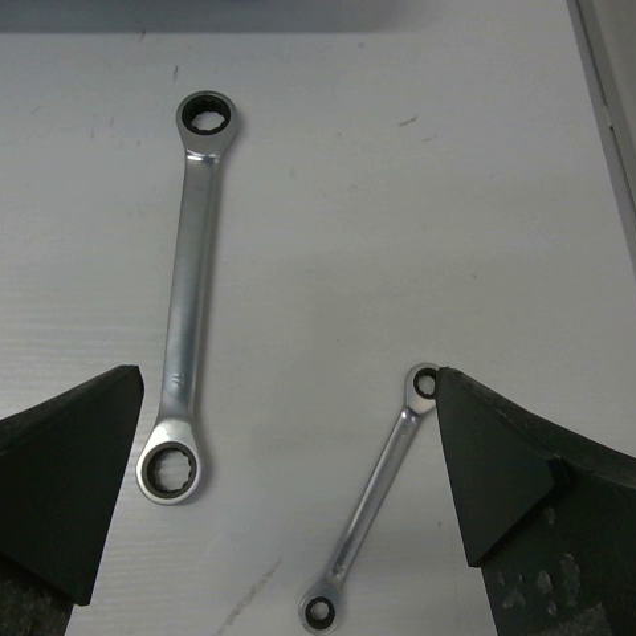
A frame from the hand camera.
(1) If someone looked at this image through the back of the sheet, on which side of the small wrench at (318, 610) would they see the long wrench at (171, 433), left or right?
Solution: right
(2) Swiping the long wrench at (171, 433) toward the gripper: right or left, from the camera's view?
Solution: right
(3) Reading the image line by line, starting at the top like a page of text, which of the small wrench at (318, 610) or the long wrench at (171, 433) comes later?
Solution: the small wrench
